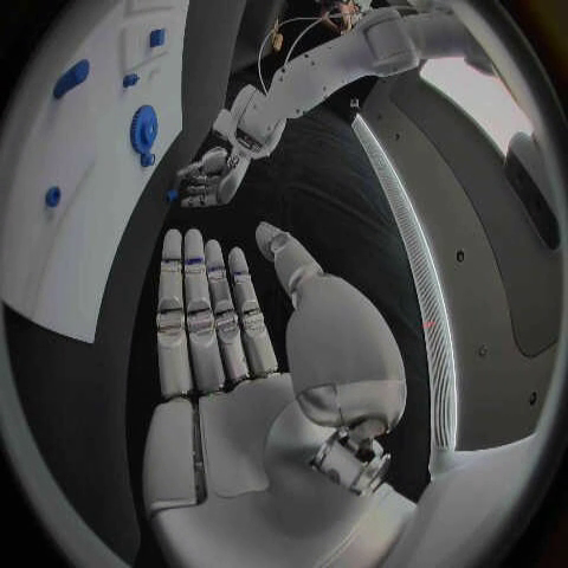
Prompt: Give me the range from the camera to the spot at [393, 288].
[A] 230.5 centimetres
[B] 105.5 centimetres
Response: B

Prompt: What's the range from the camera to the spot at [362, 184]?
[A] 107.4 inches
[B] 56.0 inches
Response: B

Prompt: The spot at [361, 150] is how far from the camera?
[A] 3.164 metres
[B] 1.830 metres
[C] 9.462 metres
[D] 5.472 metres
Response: B

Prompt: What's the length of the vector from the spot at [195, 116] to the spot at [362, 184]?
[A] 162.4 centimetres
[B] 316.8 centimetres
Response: A

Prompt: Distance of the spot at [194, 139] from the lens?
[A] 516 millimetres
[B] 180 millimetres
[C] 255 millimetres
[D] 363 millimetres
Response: D

